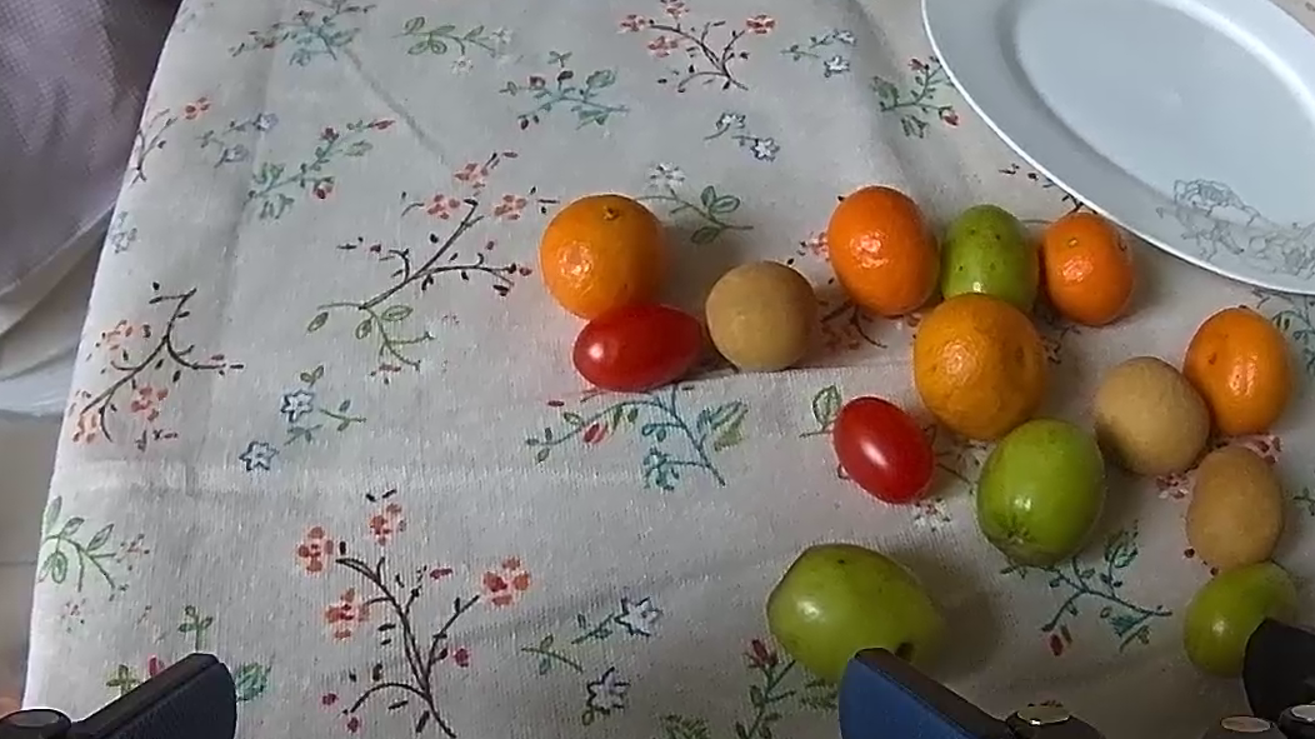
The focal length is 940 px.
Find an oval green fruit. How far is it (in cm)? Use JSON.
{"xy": [1235, 602], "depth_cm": 15.8}
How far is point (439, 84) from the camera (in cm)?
29.9
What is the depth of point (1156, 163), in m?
0.246
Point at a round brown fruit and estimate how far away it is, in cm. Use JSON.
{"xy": [763, 314], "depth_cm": 20.9}
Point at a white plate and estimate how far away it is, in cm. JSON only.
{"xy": [1151, 83], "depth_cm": 26.5}
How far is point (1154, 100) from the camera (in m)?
0.260
